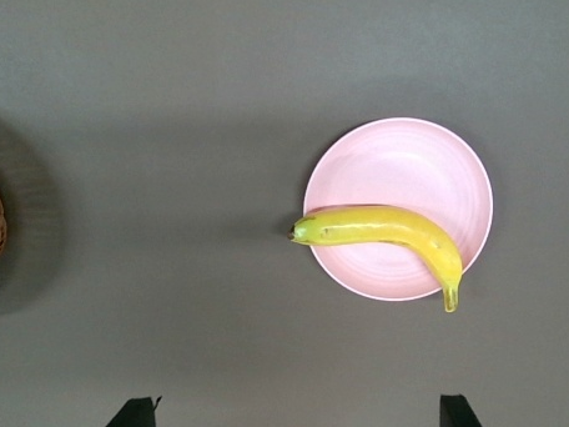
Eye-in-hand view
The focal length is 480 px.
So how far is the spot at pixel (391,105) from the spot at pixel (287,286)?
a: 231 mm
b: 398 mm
a
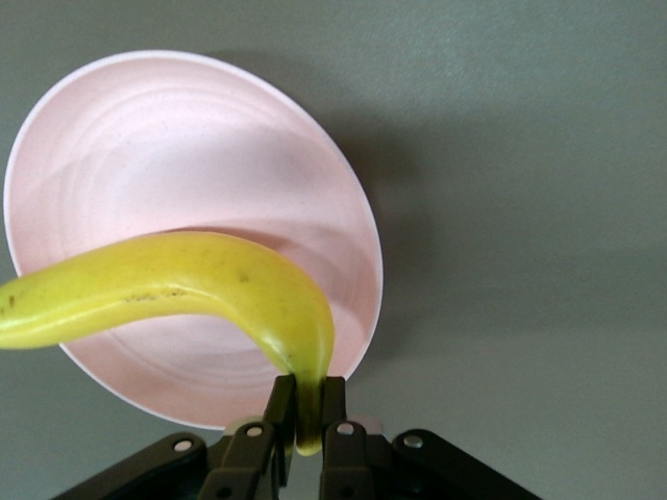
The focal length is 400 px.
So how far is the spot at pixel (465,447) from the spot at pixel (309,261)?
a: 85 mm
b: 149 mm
b
